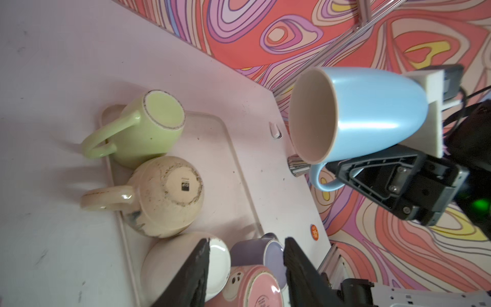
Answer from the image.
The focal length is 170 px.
Q: A horizontal scan of the image sees the beige mug @ [159, 200] before the pink mug @ [251, 289]. At which edge, left or right, does the scan finish?
A: right
Q: If the gripper shifted slightly right, as seen from its camera, would its distance to the beige mug @ [159, 200] become larger or smaller?
A: larger
